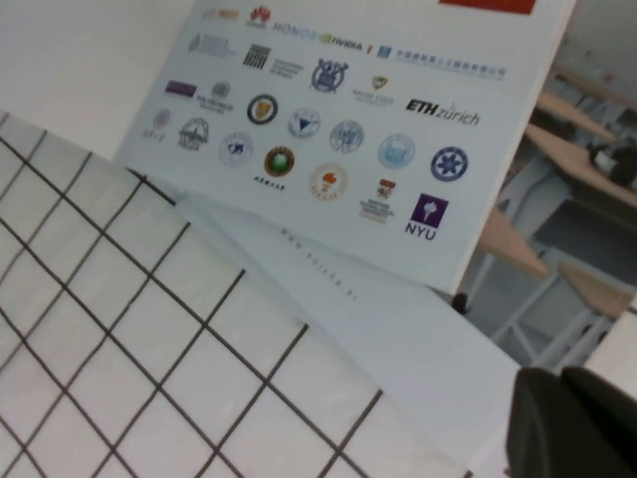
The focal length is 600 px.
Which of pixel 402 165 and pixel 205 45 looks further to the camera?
pixel 205 45

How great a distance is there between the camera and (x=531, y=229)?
0.845 ft

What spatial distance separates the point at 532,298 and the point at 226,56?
21.2cm

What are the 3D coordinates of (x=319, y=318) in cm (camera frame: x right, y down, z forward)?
(0.1, 3.1, 28.4)

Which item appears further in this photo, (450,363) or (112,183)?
(112,183)

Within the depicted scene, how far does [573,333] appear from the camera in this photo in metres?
0.24

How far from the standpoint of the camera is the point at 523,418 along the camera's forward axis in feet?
0.36

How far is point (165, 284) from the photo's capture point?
0.33 meters

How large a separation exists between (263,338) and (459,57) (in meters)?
0.17

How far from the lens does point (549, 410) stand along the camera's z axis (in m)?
0.10

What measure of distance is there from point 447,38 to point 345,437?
7.65 inches

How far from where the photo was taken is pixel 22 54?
0.40 m

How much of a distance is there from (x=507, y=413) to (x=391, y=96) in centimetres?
15.6

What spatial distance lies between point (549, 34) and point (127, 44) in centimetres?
24.4

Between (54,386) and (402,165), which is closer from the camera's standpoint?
(402,165)

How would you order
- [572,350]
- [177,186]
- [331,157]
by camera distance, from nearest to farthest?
[572,350], [331,157], [177,186]

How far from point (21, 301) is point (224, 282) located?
0.14 meters

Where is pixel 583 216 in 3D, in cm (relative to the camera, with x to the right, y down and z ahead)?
(11.0, -1.5, 25.2)

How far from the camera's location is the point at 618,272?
0.791ft

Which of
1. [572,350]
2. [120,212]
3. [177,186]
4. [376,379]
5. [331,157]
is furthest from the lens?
[120,212]

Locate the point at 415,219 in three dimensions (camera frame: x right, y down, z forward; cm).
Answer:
(4.5, -1.5, 27.5)

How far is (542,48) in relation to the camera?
0.28m

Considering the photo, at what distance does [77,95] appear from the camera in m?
0.37
